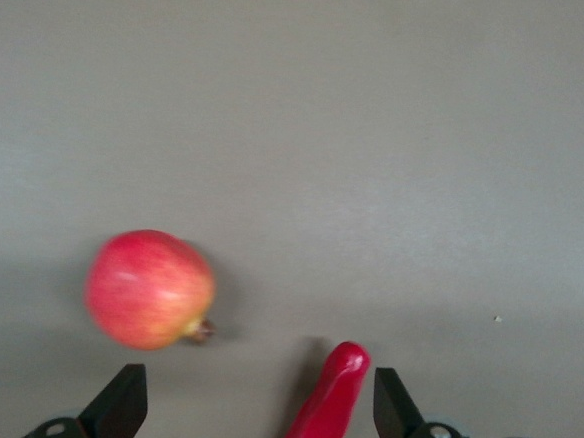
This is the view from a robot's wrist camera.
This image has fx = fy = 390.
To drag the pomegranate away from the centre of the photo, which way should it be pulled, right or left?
left
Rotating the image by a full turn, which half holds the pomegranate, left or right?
left
